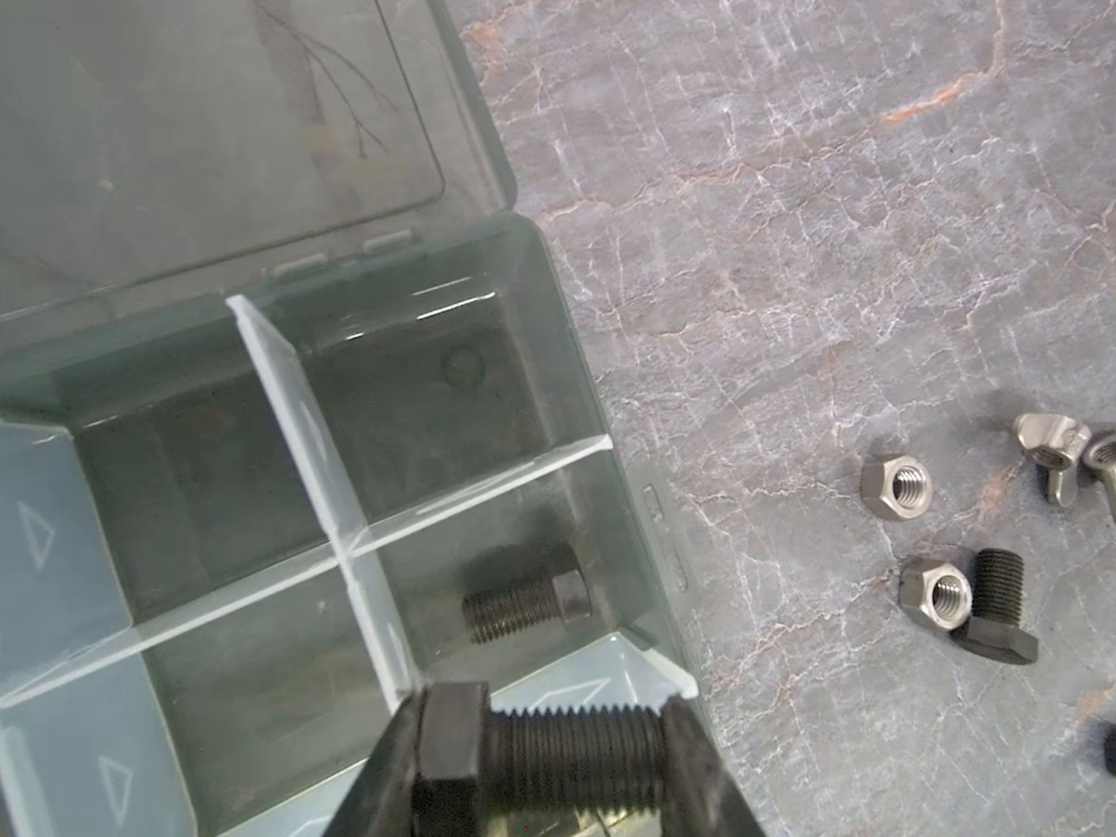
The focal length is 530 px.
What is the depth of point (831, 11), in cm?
24.4
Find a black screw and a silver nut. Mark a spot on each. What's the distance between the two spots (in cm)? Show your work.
Black screw: pixel (992, 634), depth ≈ 20.9 cm
Silver nut: pixel (897, 483), depth ≈ 22.5 cm
Offset across the image ≈ 6.1 cm
Depth offset = 22.5 - 20.9 = 1.6 cm
Distance = √(offset across the image² + depth offset²) = √(6.1² + 1.6²) = 6.3 cm
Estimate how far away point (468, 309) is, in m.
0.189
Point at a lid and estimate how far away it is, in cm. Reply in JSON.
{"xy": [66, 141], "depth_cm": 16.9}
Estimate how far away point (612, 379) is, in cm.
20.4
